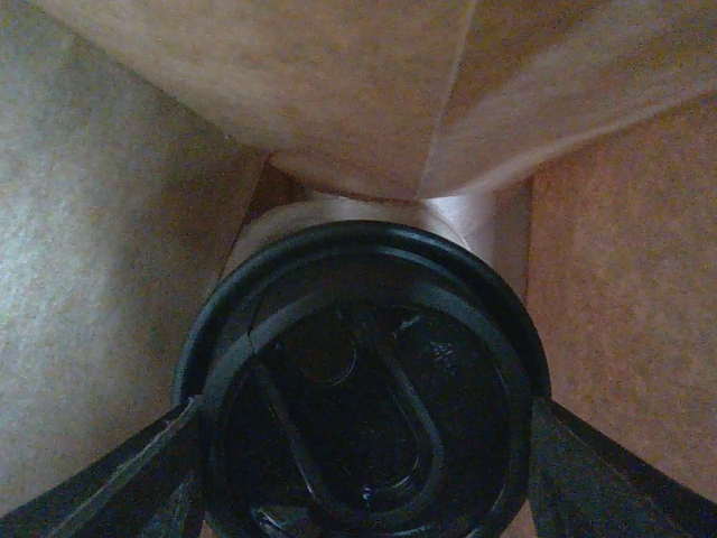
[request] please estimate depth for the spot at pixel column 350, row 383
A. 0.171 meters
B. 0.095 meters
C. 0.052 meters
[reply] B
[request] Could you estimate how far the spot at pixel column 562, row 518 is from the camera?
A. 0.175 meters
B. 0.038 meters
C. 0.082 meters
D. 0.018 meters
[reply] C
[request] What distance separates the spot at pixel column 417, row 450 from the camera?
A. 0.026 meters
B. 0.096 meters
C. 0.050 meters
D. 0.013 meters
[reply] B
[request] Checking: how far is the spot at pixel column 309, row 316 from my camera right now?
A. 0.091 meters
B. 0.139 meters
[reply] A
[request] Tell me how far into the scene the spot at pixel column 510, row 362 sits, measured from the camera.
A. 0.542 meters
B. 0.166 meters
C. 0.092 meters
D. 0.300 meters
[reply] C
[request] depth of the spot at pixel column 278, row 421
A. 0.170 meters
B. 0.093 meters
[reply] B
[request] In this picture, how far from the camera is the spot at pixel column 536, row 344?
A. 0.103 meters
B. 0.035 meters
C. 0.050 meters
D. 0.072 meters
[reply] A
